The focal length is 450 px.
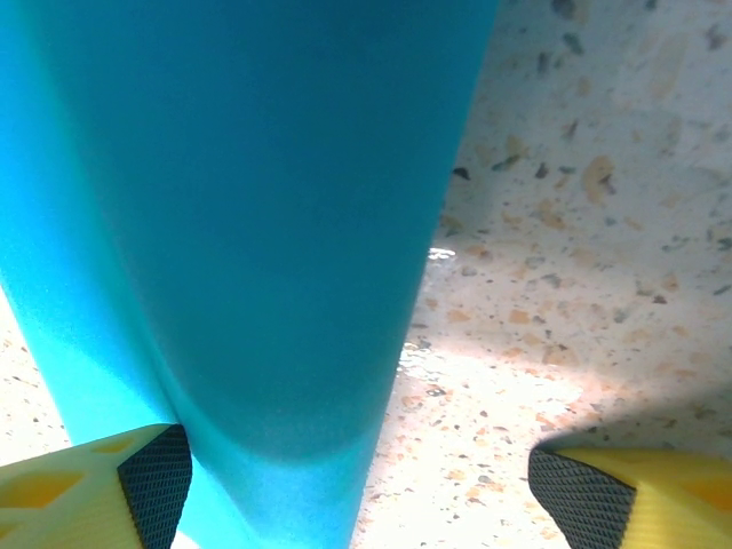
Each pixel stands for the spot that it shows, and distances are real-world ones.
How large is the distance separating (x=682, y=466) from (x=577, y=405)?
1.7 centimetres

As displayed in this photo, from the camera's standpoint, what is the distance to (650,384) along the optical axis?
7.0cm

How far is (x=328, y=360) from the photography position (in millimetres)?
79

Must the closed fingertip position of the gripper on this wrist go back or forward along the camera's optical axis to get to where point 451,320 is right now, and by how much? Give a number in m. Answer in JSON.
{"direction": "back", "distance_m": 0.021}

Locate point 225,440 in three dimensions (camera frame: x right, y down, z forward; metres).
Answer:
(-0.031, 0.035, 0.097)

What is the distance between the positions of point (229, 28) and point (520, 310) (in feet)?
0.177

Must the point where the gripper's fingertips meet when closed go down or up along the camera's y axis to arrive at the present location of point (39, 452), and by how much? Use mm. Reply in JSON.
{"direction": "down", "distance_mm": 21}

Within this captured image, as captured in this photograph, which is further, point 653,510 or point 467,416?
point 467,416

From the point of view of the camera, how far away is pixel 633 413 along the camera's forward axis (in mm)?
74

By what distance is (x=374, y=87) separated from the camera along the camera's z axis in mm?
52

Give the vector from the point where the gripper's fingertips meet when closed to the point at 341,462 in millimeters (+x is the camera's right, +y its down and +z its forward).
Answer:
(-7, 5, 4)

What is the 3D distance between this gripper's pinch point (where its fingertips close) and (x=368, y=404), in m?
0.012

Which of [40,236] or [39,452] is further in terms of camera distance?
[39,452]

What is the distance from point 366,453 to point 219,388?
0.035m

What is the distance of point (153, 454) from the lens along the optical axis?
0.079m

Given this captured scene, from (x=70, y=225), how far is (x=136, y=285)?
15 millimetres

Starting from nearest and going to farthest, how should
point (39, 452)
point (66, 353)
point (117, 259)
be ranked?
point (117, 259)
point (66, 353)
point (39, 452)

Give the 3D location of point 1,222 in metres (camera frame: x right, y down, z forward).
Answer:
(-0.067, -0.010, 0.081)

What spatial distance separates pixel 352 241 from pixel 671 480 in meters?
0.059

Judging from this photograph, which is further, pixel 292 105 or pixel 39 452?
pixel 39 452

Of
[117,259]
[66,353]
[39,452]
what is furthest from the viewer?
[39,452]

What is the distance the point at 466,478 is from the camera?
0.317 feet

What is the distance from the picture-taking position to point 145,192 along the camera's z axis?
0.067 metres

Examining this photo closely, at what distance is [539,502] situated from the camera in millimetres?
94

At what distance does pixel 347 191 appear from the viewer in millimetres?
60

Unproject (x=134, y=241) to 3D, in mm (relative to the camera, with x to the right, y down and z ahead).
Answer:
(-39, -6, 74)
